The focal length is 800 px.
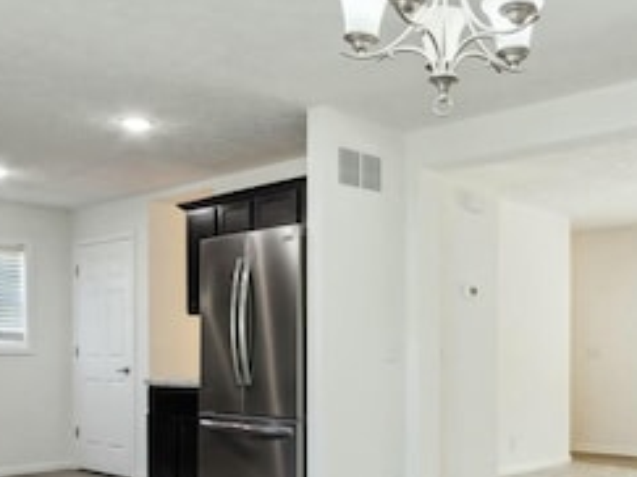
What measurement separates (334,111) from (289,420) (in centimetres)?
181

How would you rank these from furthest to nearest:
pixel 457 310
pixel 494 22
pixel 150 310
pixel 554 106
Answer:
pixel 150 310
pixel 457 310
pixel 554 106
pixel 494 22

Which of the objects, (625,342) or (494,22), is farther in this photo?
(625,342)

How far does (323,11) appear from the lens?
3429 millimetres

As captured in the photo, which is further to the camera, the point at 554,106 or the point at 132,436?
the point at 132,436

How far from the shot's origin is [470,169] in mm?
5247

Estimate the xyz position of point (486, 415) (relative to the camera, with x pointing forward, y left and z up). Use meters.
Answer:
(5.60, -1.23, -1.29)

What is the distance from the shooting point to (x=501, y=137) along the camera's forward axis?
15.2ft

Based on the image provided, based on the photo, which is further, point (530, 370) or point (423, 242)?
point (530, 370)

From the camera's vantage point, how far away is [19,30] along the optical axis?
12.5ft

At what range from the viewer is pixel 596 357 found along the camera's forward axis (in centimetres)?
874

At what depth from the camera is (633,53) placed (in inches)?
144

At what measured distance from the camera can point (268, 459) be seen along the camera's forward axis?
4707mm

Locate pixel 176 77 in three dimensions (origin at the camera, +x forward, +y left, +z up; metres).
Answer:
(4.34, 0.70, 0.80)

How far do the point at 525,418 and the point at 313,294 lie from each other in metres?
3.63

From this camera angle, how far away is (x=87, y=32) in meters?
3.79

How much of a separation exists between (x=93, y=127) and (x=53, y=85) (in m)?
0.85

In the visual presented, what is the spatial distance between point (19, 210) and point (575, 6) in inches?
245

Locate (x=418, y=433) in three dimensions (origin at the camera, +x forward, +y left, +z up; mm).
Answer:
(4871, -633, -1236)

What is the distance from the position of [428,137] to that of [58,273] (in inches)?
182

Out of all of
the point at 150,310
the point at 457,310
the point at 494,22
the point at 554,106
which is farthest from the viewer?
the point at 150,310

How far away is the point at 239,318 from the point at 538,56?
2375mm

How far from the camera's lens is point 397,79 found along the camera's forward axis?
13.8 feet
